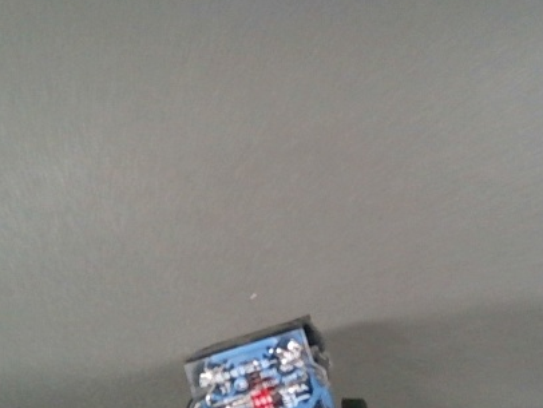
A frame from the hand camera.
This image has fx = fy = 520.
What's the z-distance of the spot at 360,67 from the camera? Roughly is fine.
8 inches
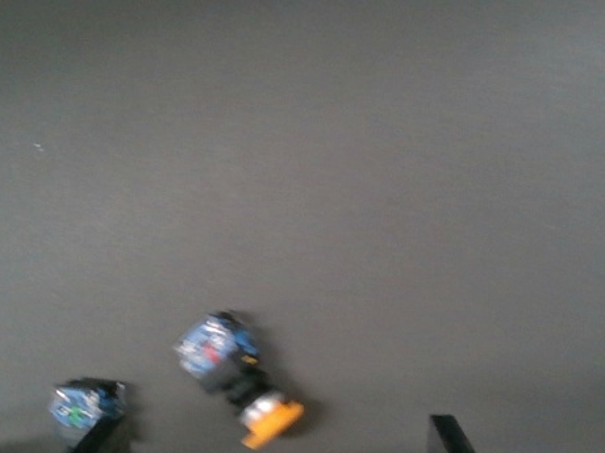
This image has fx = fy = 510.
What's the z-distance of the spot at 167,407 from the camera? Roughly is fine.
13 inches
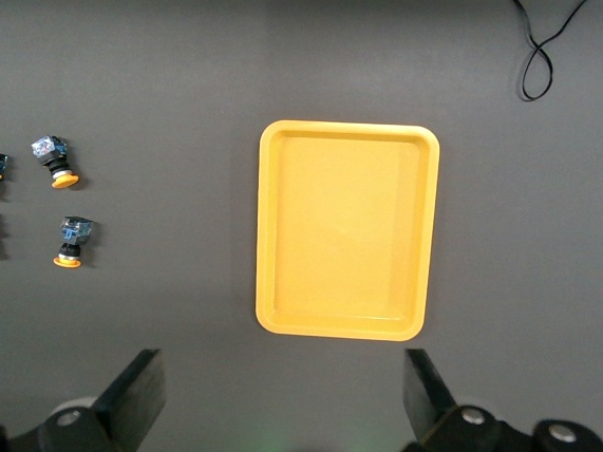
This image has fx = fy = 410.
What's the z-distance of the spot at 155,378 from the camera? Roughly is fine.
6 inches
